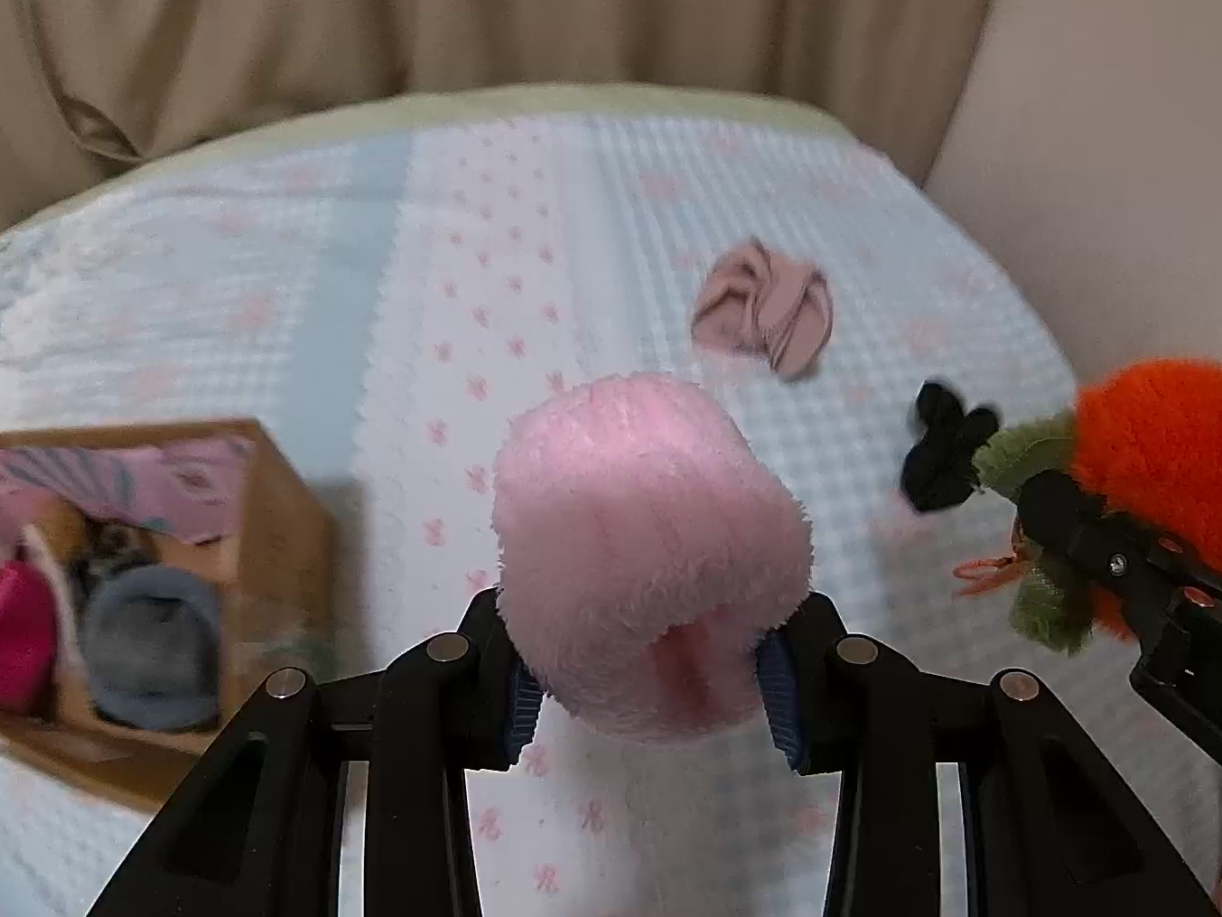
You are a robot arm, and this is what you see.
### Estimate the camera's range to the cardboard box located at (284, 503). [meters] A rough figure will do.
Approximately 0.20 meters.

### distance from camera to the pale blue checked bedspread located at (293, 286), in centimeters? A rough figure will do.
Looks like 33 centimeters.

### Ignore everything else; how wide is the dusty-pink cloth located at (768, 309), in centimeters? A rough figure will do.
About 8 centimeters.

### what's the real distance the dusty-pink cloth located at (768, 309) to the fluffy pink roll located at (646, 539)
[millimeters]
Close to 273 millimeters.

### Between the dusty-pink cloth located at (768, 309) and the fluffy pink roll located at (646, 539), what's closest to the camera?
It looks like the fluffy pink roll is nearer.

